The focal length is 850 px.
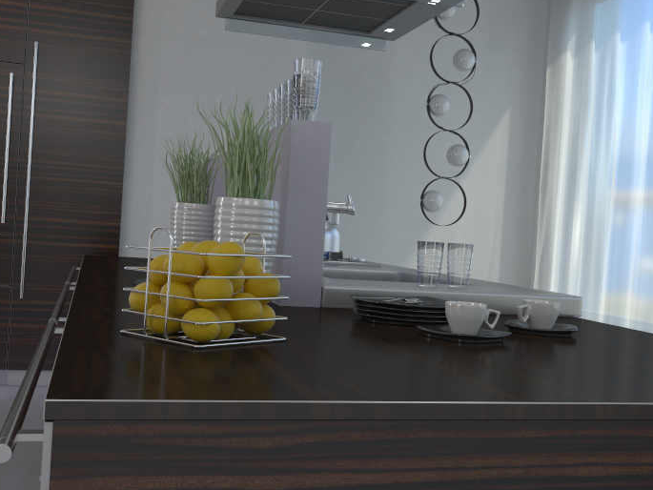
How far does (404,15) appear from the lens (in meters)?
3.80

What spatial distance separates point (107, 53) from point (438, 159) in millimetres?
2755

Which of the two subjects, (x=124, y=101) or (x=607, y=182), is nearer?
(x=124, y=101)

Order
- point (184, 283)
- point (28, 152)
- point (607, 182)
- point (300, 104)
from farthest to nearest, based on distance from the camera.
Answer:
point (607, 182) → point (28, 152) → point (300, 104) → point (184, 283)

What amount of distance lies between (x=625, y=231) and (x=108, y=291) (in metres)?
4.31

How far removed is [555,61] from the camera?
6.56 m

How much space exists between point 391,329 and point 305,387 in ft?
2.26

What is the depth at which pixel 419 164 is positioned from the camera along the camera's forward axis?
21.8 feet

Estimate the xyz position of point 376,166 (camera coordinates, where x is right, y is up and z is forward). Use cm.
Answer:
(38, 61, 655)

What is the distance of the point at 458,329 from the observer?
1570mm

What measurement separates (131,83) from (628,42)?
10.7 ft

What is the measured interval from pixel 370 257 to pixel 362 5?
3.08 metres

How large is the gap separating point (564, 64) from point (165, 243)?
133 inches

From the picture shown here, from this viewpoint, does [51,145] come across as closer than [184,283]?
No

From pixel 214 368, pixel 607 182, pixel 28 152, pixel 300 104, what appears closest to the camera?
pixel 214 368

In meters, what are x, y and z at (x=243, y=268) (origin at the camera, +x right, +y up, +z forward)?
(-0.14, -0.04, 1.39)

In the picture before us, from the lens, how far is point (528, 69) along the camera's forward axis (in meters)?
6.87

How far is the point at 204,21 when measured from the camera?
17.4 feet

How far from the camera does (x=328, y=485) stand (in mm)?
929

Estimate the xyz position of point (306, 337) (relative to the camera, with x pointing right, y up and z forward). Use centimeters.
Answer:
(-3, -16, 145)

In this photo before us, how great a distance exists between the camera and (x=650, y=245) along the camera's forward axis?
5.31 metres

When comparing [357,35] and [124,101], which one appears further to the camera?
[124,101]

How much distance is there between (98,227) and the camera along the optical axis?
513cm
